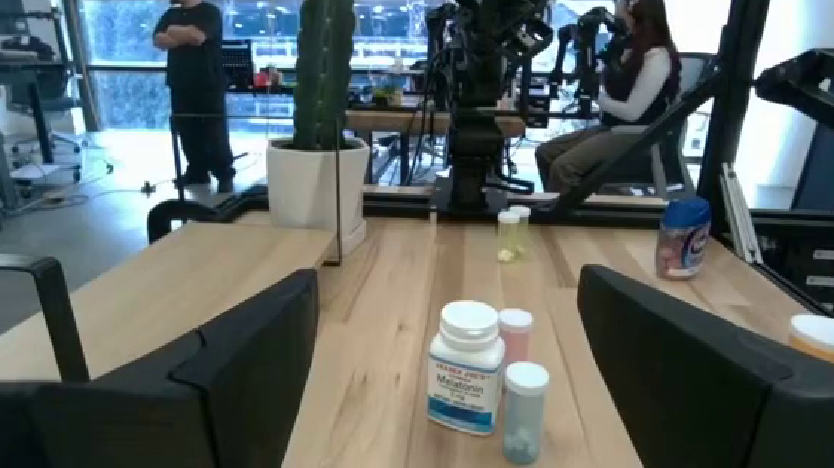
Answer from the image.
Only counting the approach direction, the white bottle at (466, 369) is forward of the fingertip plane by 16.3 cm.
Lining the jaws up with the white bottle at (466, 369) requires a translation of 3.0 cm to the right and 15.3 cm down.
